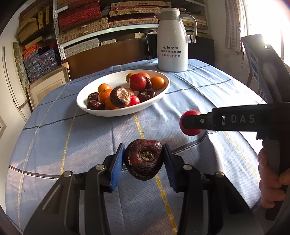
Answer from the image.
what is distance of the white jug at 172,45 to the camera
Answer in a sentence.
I'd estimate 36.2 centimetres.
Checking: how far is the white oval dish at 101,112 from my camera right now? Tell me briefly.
Close to 19.7 centimetres.
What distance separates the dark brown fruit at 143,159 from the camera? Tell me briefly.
Around 10.4 centimetres.
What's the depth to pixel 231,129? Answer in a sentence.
It's 6.5 centimetres away.
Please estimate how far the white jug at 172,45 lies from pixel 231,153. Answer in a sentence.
I'd say 41.9 centimetres.
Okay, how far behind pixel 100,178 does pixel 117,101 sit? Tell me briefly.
By about 12.0 centimetres.
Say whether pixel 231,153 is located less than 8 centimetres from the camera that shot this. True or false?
False
